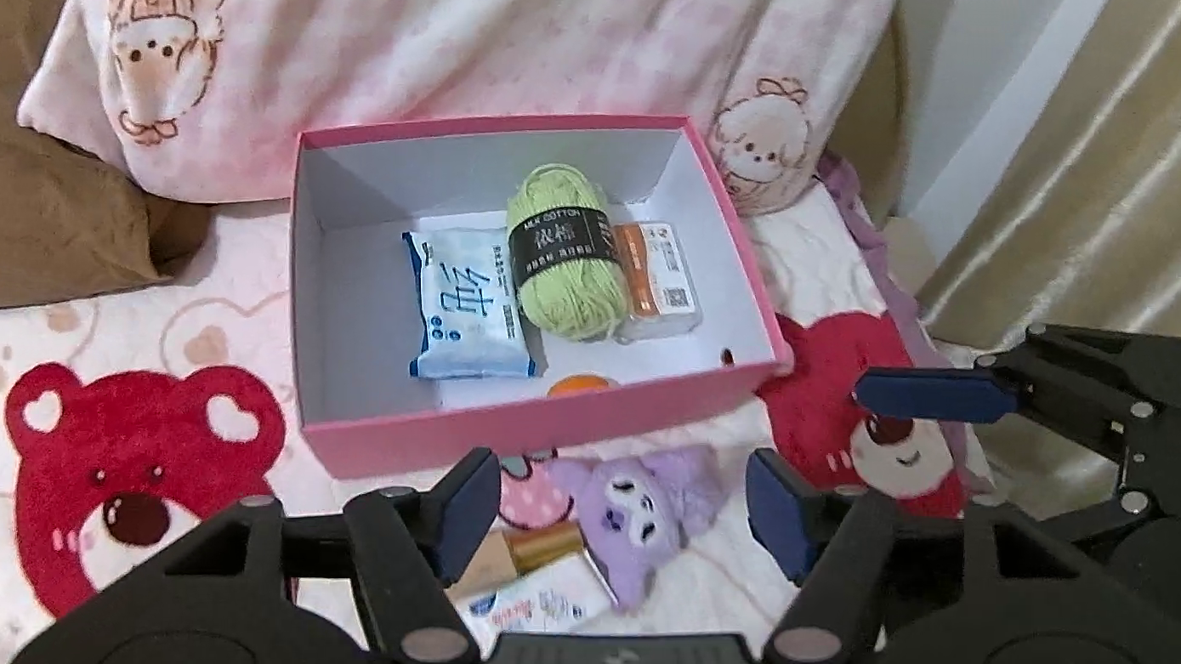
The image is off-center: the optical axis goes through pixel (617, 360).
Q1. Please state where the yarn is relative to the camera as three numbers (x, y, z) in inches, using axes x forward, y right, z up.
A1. 16.1, -1.4, 1.2

